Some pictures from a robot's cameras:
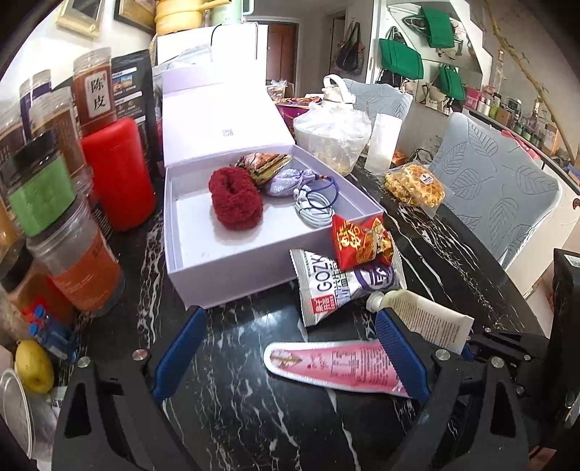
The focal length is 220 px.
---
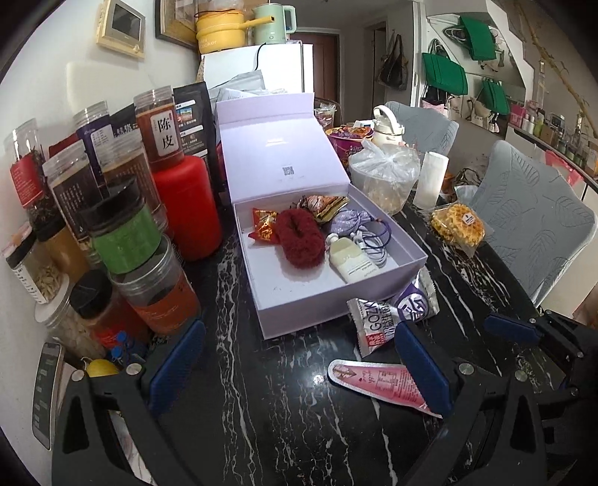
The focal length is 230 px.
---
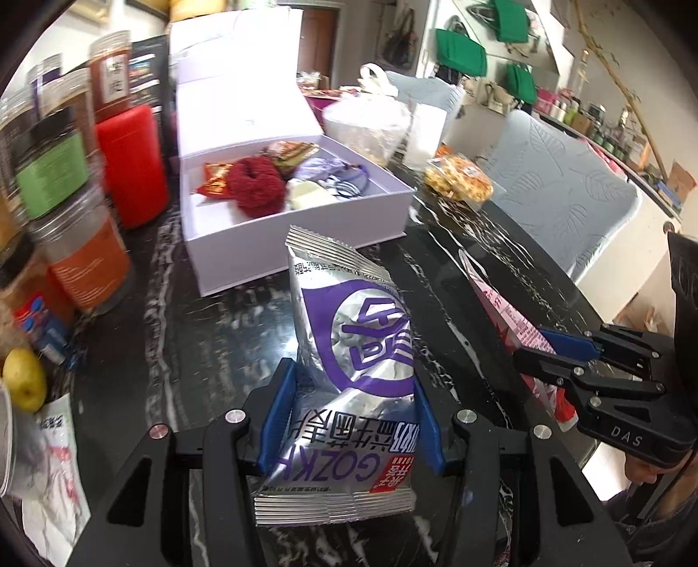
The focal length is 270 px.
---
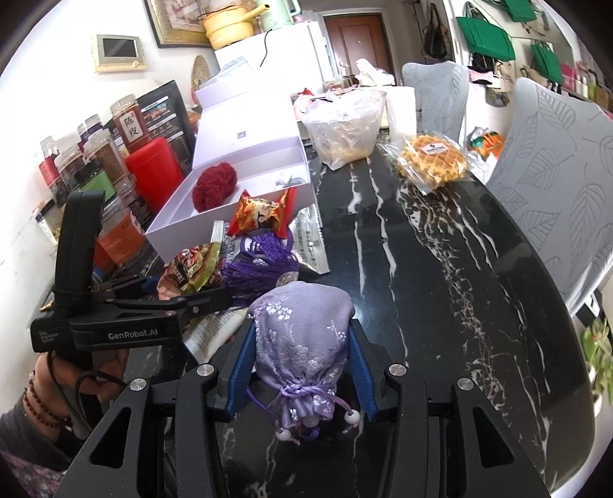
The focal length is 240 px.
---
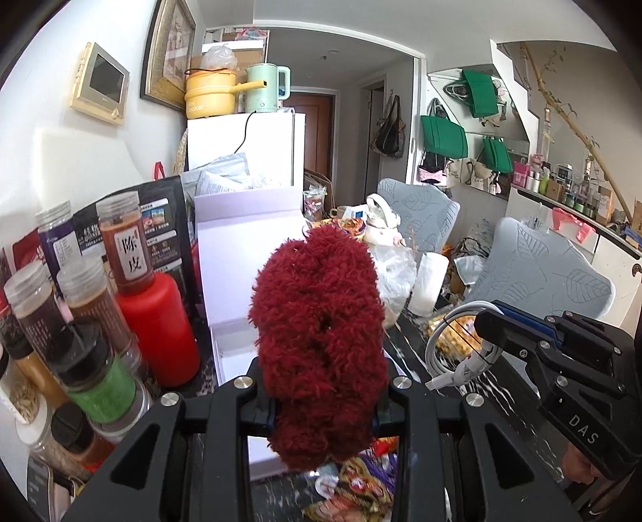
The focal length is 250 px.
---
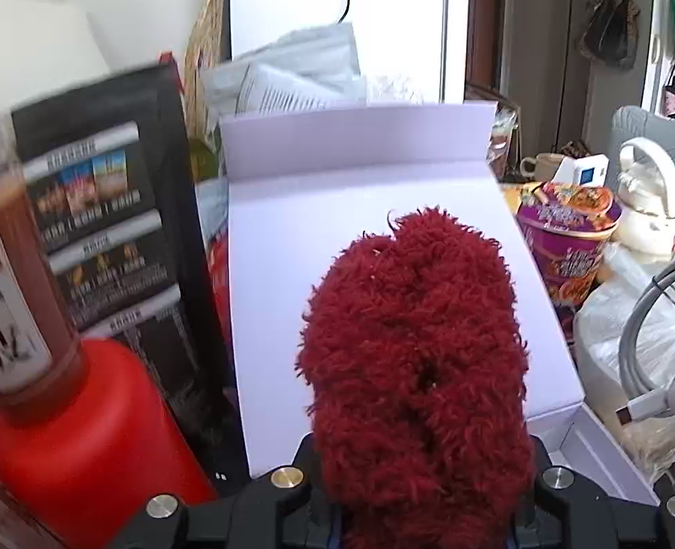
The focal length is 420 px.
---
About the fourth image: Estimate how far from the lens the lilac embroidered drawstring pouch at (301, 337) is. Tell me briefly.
Approximately 0.101 m.
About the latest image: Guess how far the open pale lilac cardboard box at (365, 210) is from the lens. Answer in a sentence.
I'd say 0.313 m.
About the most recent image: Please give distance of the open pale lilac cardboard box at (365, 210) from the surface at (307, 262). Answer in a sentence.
It comes to 0.062 m.
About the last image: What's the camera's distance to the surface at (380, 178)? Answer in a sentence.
I'd say 0.330 m.
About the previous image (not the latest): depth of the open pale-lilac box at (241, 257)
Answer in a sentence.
It's about 0.422 m away.
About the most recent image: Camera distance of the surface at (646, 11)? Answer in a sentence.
The depth is 1.216 m.
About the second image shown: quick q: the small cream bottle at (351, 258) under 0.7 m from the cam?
yes
